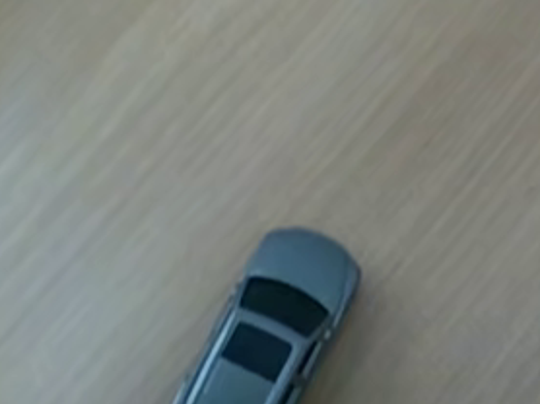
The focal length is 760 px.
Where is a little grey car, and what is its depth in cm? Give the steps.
Pixel: (261, 360)
Edges: (210, 337), (307, 383)
Apparent size = √((307 − 210)² + (383 − 337)²) = 107 px
Real size ≈ 2.4 cm
Depth = focal length × real size / apparent size = 760 × 2.4 / 107 = 17.0 cm
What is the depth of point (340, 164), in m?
0.21
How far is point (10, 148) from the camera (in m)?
0.23
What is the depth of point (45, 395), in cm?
20.0
